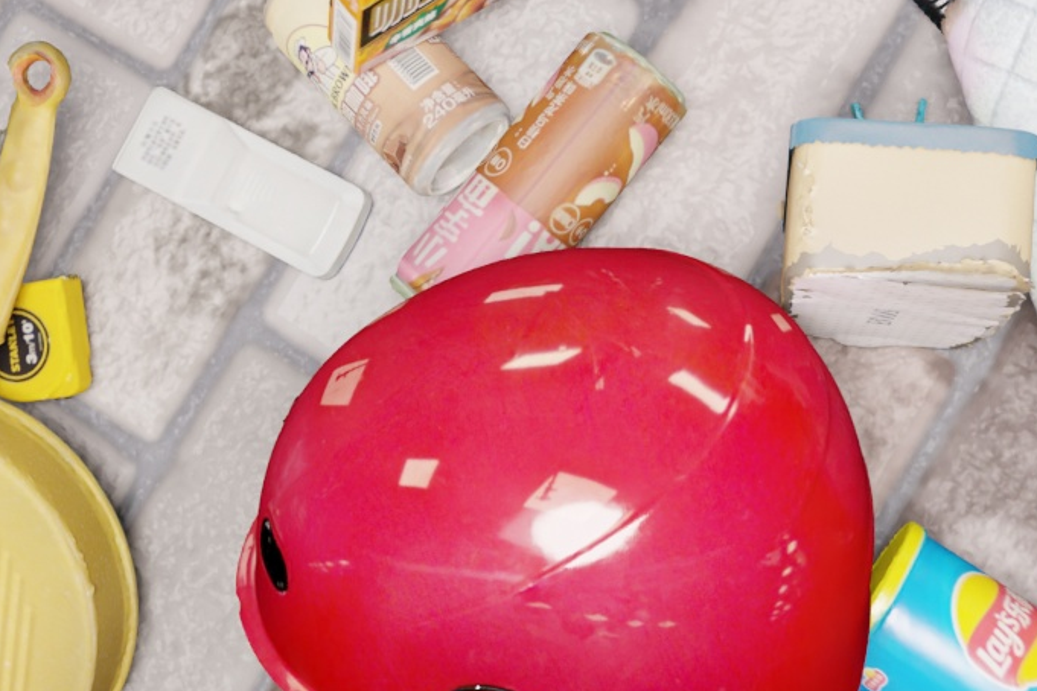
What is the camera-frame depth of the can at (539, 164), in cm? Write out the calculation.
Edge pixels: (617, 39), (404, 296)
Real size parallel to the image plane ≈ 14.9 cm
Size in the image = √((617 - 404)² + (296 - 39)²) = 334 px
Focal length ≈ 1400 px
Depth = focal length · real size / size in the image = 1400 · 14.9 / 334 = 62.5 cm
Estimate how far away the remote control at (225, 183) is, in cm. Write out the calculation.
Edge pixels: (132, 127), (356, 242)
Real size parallel to the image plane ≈ 12.1 cm
Size in the image = √((356 - 132)² + (242 - 127)²) = 252 px
Depth = focal length · real size / size in the image = 1400 · 12.1 / 252 = 67.2 cm
